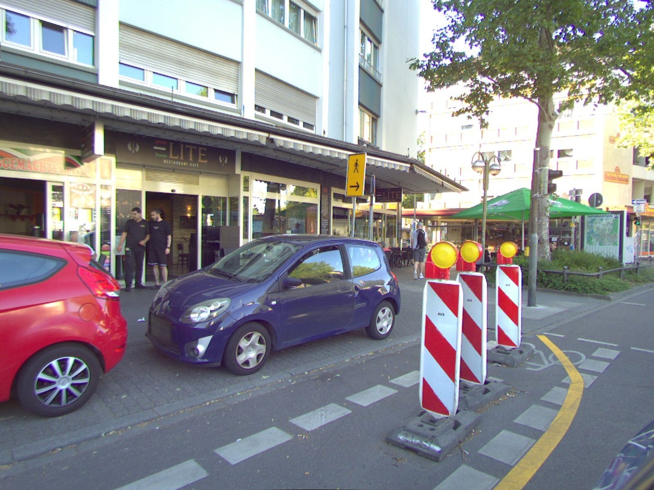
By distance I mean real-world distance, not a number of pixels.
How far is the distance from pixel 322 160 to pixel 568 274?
7471 millimetres

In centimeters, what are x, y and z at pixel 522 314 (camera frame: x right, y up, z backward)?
(375, -128, -792)

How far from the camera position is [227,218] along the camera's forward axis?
1133cm

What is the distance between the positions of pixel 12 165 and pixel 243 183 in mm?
5090

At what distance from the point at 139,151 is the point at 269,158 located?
3.70 metres

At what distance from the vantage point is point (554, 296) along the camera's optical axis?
403 inches

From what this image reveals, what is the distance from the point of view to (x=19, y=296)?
3069mm

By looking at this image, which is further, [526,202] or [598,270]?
[526,202]

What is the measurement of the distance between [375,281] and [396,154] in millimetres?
6789

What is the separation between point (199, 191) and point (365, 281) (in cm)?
682

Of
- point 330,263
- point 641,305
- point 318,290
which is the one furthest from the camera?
point 641,305

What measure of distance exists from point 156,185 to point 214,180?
5.33ft

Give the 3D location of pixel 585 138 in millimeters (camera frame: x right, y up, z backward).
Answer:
(18646, 7423, -29861)

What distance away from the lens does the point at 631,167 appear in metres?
31.4

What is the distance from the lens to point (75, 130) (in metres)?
8.16

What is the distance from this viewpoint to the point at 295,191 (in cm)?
1331

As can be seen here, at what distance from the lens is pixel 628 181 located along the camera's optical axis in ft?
102

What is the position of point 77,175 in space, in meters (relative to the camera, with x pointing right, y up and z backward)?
(-5.18, 1.39, -8.26)

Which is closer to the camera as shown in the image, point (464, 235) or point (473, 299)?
point (473, 299)

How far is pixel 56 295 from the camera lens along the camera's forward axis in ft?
10.7

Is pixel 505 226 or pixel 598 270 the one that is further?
pixel 505 226

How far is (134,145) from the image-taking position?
8.99 meters

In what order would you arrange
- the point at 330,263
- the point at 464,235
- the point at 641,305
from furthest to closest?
the point at 464,235 > the point at 641,305 > the point at 330,263
